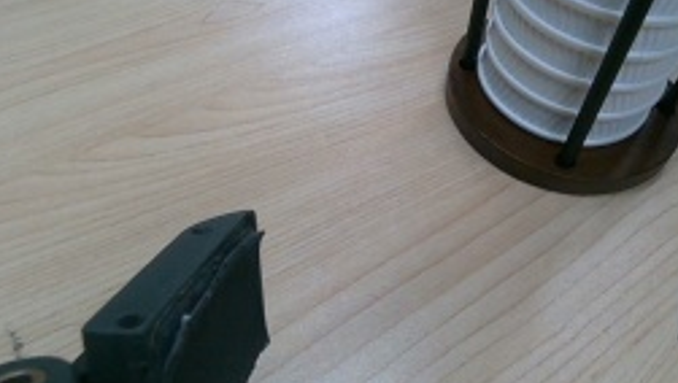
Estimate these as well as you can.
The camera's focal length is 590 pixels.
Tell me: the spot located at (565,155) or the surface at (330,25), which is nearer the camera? spot located at (565,155)
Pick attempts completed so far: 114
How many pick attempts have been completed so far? 114 pick attempts
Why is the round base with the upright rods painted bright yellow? The round base isn't bright yellow; it is dark brown.
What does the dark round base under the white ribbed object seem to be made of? Dark brown wood
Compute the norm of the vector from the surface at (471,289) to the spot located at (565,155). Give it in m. 0.066
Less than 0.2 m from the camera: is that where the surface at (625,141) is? no
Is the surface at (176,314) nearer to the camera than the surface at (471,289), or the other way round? surface at (176,314)
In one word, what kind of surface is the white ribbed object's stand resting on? Table
